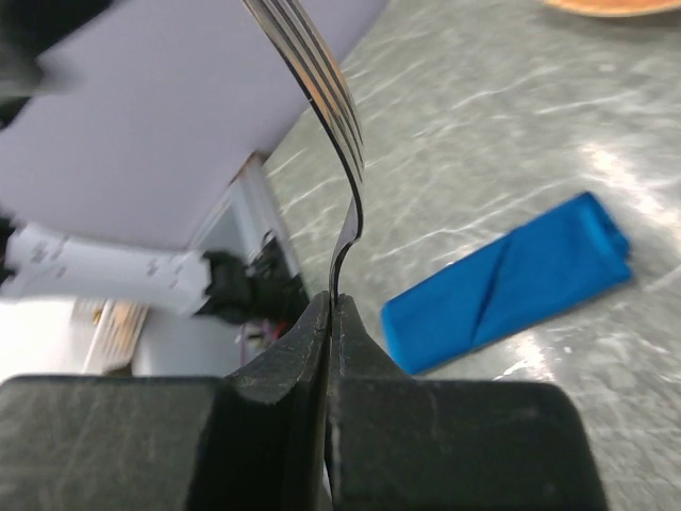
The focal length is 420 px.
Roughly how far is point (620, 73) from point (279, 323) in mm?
498

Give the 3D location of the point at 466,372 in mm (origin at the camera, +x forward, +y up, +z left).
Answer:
(418, -119, -118)

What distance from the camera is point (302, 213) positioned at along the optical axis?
646 millimetres

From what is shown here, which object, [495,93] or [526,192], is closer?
[526,192]

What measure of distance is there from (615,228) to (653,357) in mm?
104

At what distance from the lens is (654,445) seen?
0.306 meters

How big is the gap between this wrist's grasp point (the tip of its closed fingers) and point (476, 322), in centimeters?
28.0

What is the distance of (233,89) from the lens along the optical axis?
65.9cm

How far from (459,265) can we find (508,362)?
0.335ft

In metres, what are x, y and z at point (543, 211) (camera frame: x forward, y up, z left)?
(0.394, 0.040, -0.184)

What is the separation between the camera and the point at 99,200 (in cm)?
72.8

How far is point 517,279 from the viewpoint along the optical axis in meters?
0.377

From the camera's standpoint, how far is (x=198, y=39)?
22.93 inches

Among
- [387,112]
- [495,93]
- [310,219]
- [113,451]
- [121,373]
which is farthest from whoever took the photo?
[121,373]

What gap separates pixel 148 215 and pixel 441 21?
611 mm

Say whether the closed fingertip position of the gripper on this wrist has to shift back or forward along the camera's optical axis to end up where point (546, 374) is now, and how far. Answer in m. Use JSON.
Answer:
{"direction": "forward", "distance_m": 0.217}

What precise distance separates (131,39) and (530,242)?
55.9 cm

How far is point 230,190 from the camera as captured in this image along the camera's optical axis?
2.638 feet

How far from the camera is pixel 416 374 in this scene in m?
0.437

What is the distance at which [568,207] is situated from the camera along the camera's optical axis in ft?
1.150

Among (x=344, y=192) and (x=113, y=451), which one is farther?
(x=344, y=192)

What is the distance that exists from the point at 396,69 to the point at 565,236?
339 millimetres

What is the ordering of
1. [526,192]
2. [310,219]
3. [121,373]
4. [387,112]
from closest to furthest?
[526,192]
[387,112]
[310,219]
[121,373]

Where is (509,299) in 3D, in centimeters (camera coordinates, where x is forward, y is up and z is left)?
(38.0, -4.2, -14.6)

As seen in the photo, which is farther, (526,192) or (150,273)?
(150,273)

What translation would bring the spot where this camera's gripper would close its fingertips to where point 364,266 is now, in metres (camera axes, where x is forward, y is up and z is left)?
(0.388, 0.001, -0.026)

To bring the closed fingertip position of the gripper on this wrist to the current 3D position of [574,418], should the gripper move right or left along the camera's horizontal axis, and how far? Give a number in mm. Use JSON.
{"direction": "right", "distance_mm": 23}
